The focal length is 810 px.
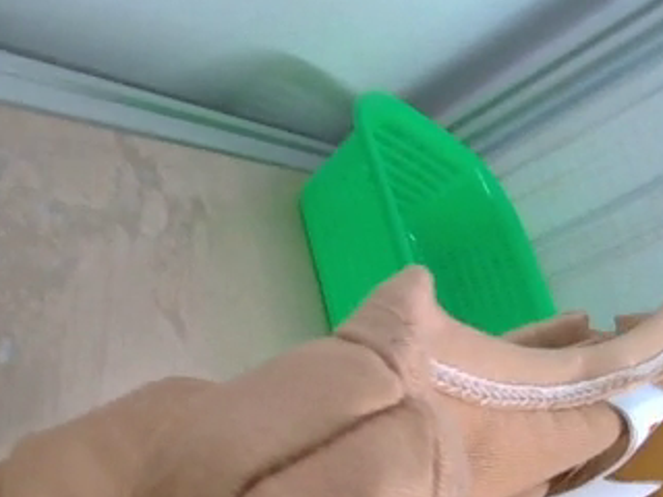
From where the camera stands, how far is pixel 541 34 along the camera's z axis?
32.41 inches

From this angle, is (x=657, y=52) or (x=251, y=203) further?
(x=657, y=52)

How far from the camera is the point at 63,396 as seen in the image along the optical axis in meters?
0.40

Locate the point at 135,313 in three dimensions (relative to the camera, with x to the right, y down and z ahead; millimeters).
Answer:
(-118, 39, 476)

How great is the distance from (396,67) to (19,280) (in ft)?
1.69

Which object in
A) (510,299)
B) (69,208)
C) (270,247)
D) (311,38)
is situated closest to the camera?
(69,208)

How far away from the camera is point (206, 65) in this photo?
69.6 cm

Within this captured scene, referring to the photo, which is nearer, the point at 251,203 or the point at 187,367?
the point at 187,367

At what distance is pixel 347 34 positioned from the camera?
0.74 meters

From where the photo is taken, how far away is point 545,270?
811 millimetres

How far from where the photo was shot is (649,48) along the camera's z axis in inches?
30.56

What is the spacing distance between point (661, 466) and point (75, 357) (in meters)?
0.31

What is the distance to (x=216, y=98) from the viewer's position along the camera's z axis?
2.456 ft

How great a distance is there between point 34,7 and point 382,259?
0.30m

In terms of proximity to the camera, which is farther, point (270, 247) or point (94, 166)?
point (270, 247)

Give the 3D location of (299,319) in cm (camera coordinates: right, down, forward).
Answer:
(-2.5, 5.5, 61.9)

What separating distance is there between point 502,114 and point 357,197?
0.874 ft

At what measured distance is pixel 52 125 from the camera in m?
0.49

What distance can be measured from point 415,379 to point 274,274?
1.717ft

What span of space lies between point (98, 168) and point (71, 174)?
2.6 centimetres

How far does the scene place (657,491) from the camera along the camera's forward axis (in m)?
0.19

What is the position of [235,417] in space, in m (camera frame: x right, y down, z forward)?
(-0.009, 0.016, 0.076)

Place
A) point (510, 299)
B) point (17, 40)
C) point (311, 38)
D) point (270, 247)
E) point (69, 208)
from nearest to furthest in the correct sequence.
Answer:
point (69, 208)
point (17, 40)
point (270, 247)
point (311, 38)
point (510, 299)
